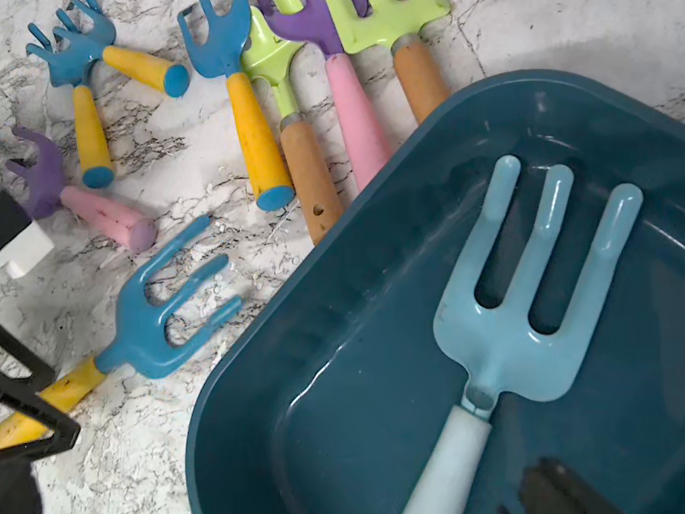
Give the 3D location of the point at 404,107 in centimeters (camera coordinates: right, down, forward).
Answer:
(3.7, -9.0, 32.9)

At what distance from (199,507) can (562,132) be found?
0.764ft

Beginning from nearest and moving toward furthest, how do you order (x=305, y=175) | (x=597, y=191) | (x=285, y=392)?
(x=597, y=191) < (x=285, y=392) < (x=305, y=175)

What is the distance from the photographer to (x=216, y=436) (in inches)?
10.07

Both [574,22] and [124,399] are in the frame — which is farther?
[124,399]

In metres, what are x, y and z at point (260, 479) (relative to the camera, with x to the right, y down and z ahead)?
(-0.045, 0.107, 0.275)

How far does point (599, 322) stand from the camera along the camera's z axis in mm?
258

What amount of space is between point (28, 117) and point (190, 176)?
0.810 ft

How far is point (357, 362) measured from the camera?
11.41 inches

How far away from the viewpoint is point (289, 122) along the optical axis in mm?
337

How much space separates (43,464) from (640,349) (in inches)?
14.92

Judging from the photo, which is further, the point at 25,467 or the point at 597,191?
the point at 597,191

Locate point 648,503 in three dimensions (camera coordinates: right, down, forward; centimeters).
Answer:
(12.1, 9.1, 23.6)

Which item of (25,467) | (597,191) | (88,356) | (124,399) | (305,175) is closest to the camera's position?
(25,467)

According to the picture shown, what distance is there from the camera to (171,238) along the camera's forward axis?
0.373 meters

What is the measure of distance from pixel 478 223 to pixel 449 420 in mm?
94

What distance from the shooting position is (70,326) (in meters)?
0.387

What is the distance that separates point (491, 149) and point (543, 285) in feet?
0.225

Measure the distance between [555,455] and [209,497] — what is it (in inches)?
6.18

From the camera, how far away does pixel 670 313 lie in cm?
24.9

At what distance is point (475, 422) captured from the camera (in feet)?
0.820

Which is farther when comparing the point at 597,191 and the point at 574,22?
the point at 574,22

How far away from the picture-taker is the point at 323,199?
30.9 cm
